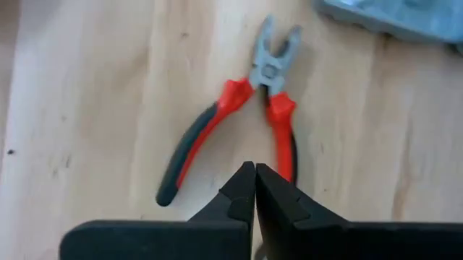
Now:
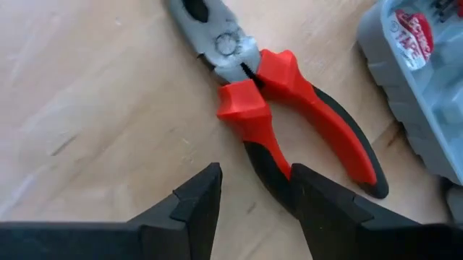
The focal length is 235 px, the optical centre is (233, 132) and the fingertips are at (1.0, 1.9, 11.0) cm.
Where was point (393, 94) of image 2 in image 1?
[362, 21]
